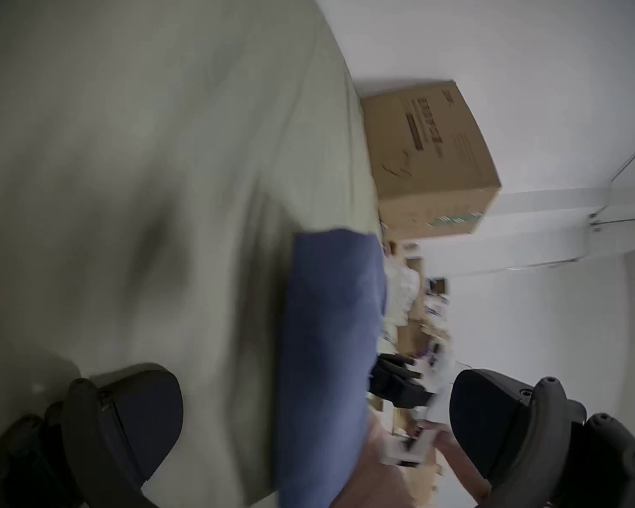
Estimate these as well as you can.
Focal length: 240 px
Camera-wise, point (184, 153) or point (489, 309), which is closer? Point (184, 153)
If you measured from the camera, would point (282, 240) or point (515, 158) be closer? Point (282, 240)
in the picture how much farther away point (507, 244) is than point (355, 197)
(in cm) 216.4 cm
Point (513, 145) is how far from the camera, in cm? 119.4 cm
